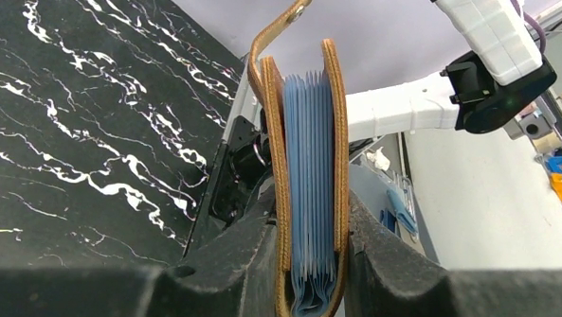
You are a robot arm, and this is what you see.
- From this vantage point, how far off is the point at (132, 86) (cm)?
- 55.6 cm
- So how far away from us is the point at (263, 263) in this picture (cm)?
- 7.7 cm
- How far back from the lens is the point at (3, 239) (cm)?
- 37.3 cm
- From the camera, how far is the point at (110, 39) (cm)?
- 56.6 cm
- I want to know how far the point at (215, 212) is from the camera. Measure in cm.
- 55.4 cm
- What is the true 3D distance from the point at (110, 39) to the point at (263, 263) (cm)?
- 56.9 cm
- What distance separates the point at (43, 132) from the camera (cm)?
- 44.1 cm
